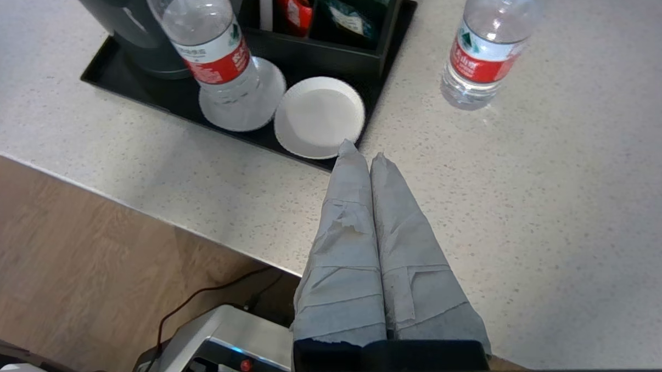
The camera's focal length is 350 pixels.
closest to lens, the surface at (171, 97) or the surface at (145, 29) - The surface at (145, 29).
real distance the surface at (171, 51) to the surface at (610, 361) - 54 centimeters.
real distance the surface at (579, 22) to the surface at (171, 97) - 49 centimeters.
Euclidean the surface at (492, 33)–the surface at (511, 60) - 4 centimeters.
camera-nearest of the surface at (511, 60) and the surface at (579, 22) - The surface at (511, 60).
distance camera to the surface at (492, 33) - 29 centimeters.
